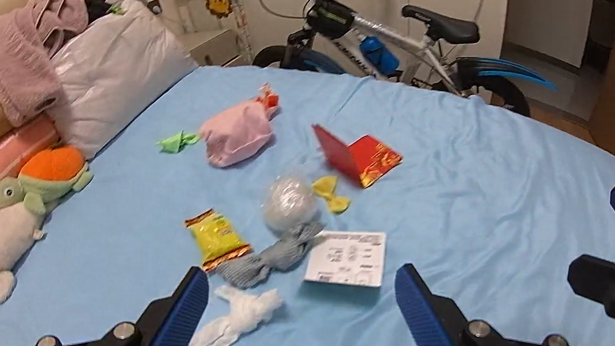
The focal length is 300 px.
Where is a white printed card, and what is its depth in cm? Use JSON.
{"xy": [346, 261], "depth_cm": 34.3}
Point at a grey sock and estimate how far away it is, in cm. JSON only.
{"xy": [272, 259], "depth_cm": 33.8}
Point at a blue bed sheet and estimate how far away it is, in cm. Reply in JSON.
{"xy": [468, 180], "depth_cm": 41.0}
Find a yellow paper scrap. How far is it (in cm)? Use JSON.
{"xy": [331, 194], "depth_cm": 42.3}
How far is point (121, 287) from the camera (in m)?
0.353
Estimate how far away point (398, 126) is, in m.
0.522
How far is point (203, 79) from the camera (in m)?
0.800
